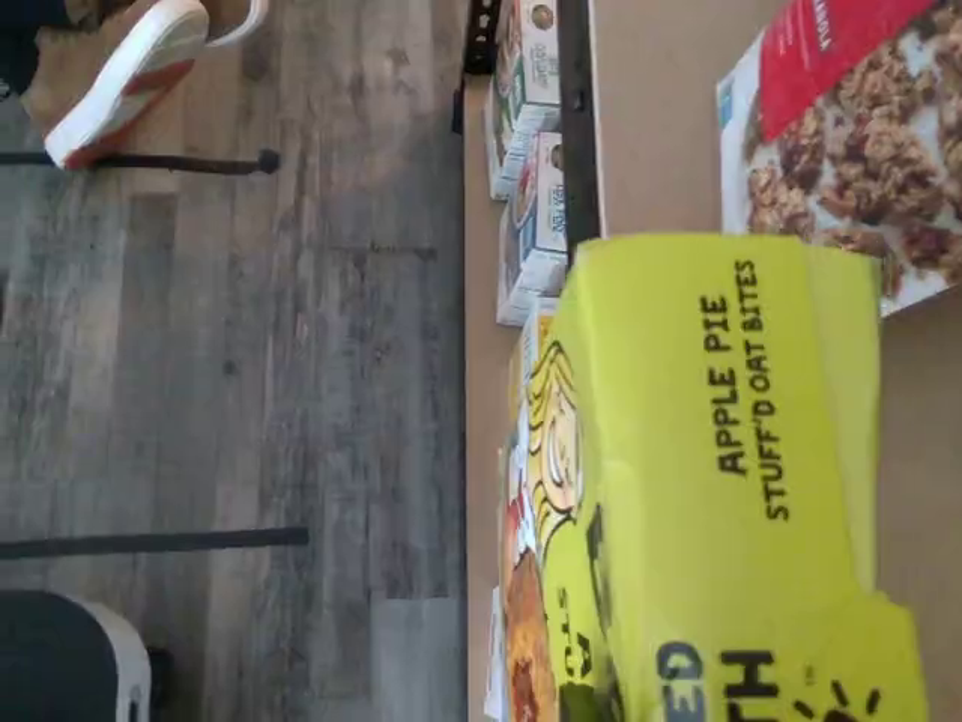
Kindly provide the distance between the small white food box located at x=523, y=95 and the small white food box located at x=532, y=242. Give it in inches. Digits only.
6
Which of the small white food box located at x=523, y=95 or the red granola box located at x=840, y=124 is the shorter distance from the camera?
red granola box
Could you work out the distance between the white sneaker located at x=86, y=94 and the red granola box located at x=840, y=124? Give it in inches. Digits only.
38
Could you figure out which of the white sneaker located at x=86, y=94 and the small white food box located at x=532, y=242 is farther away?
white sneaker
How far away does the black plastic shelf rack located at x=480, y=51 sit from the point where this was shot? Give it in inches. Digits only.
43
